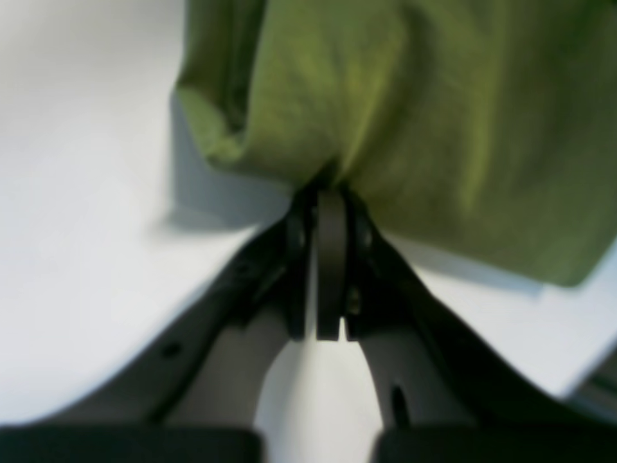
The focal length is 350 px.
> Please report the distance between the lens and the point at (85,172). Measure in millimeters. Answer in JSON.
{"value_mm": 98}
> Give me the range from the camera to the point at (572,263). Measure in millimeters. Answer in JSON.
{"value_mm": 139}
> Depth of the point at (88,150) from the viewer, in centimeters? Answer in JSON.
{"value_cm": 9.8}
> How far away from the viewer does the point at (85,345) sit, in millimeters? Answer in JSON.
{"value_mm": 101}
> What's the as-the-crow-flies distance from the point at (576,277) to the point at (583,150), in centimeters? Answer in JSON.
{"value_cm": 5.3}
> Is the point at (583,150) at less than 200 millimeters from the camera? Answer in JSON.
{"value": true}
